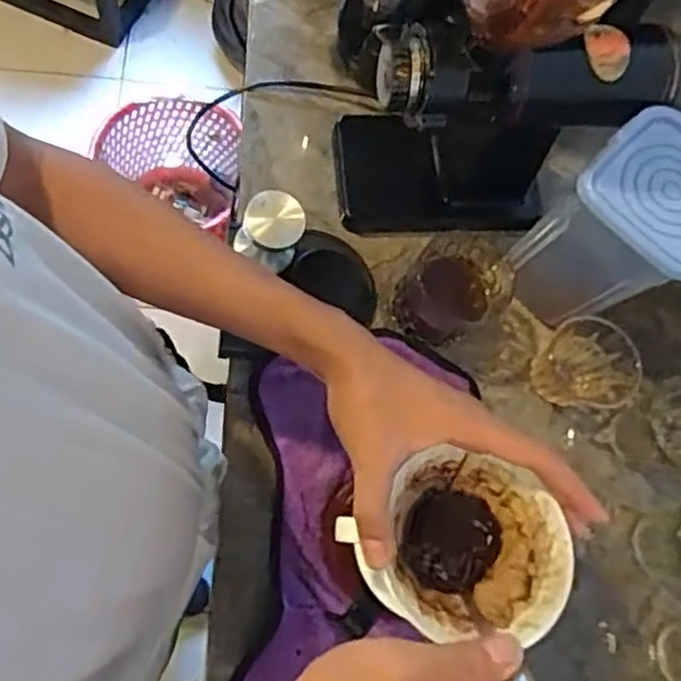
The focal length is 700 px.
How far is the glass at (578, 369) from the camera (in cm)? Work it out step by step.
Endpoints: (529, 368), (642, 368)
Real size ≈ 10.0 cm
Size in the image = 642 - 529 = 113 px
Depth = focal length * real size / size in the image = 700 * 10.0 / 113 = 61.9 cm
